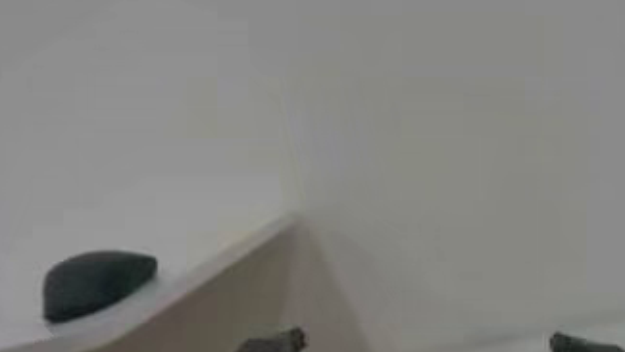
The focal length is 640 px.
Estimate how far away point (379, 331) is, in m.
0.74
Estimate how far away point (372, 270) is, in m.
0.72
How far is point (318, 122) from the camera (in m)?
0.70
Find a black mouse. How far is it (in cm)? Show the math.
Location: (91, 279)
Edge pixels: (44, 297), (157, 260)
Span in pixels = √((157 - 44)² + (297 - 260)²) = 119 px
True span ≈ 9.1 cm
Depth = focal length × true span / span in pixels = 640 × 9.1 / 119 = 48.9 cm
